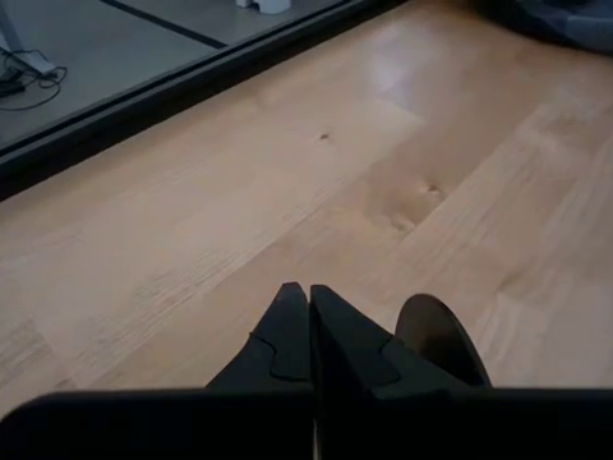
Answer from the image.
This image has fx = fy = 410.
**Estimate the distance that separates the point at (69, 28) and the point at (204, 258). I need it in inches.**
Around 110.0 inches.

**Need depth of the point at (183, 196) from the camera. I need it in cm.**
Maybe 21.2 centimeters.

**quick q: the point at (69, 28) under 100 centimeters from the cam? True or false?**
false

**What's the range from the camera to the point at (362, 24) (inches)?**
14.6 inches.

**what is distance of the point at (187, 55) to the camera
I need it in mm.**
Roughly 2069 millimeters from the viewpoint.

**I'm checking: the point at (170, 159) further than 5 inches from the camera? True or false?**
true

